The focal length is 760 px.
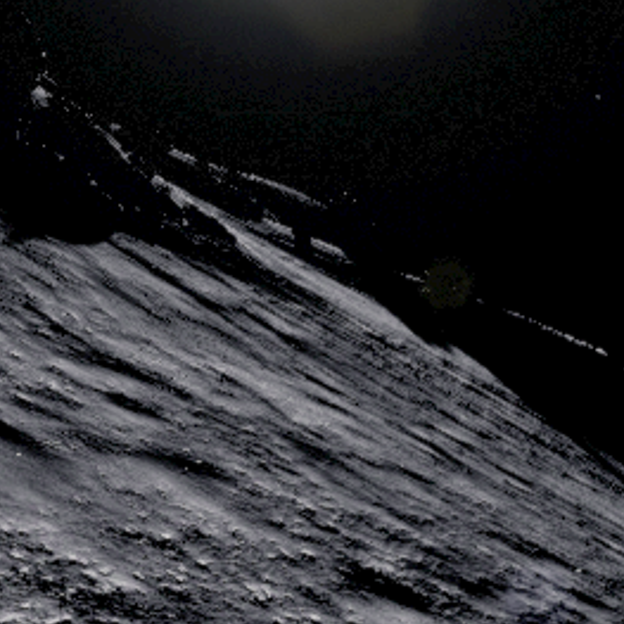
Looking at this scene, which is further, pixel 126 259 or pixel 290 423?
pixel 126 259

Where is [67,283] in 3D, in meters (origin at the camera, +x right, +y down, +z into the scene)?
(-3.09, -0.26, 11.20)

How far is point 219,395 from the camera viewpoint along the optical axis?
9.90m

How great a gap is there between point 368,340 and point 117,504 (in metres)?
16.0

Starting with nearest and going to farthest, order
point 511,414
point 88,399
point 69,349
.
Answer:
point 88,399 → point 69,349 → point 511,414

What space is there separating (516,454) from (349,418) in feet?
19.4

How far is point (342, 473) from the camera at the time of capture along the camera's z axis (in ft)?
30.0

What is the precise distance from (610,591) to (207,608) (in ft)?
22.2

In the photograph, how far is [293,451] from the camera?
905cm

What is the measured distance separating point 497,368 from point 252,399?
25000 mm

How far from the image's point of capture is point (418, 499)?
953cm

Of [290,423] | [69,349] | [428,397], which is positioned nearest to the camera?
[69,349]

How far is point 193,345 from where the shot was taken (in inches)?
457

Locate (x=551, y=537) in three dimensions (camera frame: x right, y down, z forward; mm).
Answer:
(3613, 3451, 10801)

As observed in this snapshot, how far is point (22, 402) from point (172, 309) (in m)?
5.75

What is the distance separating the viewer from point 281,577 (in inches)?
233

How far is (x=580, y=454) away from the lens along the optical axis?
21681mm

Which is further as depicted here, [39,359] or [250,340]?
[250,340]

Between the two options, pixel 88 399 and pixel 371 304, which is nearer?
pixel 88 399

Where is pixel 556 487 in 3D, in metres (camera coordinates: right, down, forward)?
(5.02, 3.65, 14.79)

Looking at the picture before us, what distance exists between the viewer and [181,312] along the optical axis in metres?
12.9

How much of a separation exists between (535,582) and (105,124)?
45.8m

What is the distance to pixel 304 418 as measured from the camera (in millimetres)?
10711
